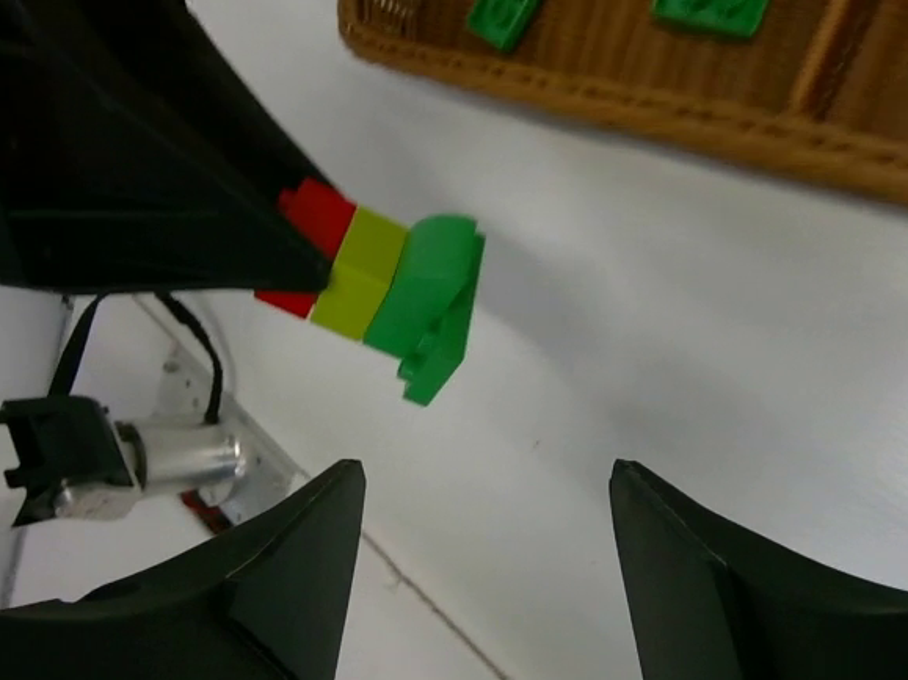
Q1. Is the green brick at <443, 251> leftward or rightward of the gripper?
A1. Left.

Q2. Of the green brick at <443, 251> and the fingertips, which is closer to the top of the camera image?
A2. The green brick at <443, 251>.

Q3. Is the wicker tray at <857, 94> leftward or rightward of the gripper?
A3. Right.

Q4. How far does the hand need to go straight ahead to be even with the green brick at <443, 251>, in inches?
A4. 3.2 inches.

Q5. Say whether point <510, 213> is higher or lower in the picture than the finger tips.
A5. Higher.

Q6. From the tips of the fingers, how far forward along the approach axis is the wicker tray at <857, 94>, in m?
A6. 0.181 meters.

